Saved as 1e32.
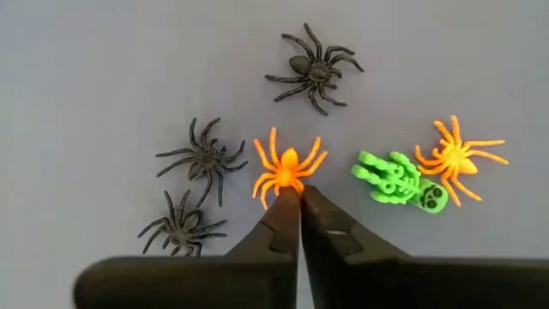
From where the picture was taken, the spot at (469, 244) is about 4.2 inches away.
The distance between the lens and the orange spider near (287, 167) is 4.1 inches.
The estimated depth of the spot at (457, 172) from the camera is 4.0 inches.
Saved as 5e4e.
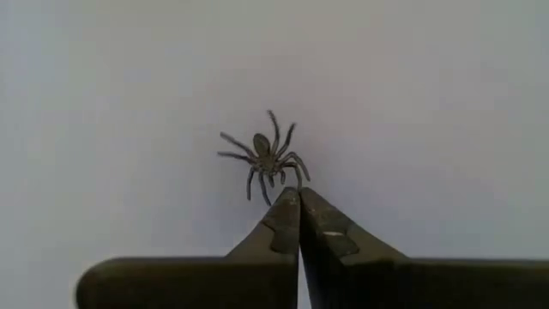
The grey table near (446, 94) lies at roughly 4.4 inches from the camera.
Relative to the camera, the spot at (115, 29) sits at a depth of 4.6 inches.
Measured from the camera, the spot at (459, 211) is 4.4 inches away.
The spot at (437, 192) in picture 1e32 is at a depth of 4.0 inches.
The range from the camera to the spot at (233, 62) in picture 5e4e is 4.5 inches.
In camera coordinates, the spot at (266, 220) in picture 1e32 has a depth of 2.9 inches.
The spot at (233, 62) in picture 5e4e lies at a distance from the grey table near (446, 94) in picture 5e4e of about 3.4 inches.
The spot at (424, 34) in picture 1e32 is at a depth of 3.9 inches.
